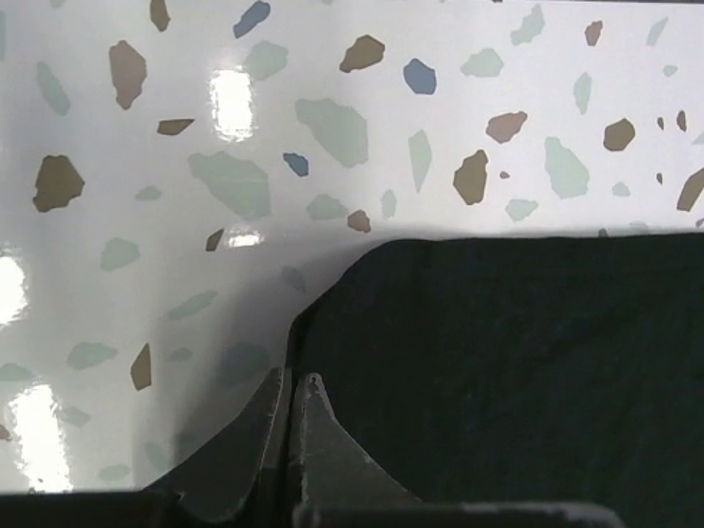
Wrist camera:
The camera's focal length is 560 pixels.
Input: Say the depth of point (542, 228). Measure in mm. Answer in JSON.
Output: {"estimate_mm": 263}
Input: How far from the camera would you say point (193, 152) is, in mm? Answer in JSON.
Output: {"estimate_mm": 197}
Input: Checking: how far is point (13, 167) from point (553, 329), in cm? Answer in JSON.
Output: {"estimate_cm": 23.6}
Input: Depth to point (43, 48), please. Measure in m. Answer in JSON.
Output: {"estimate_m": 0.174}
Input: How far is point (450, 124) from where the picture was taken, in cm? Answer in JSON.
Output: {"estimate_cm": 23.4}
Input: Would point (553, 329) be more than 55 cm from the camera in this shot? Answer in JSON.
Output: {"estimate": false}
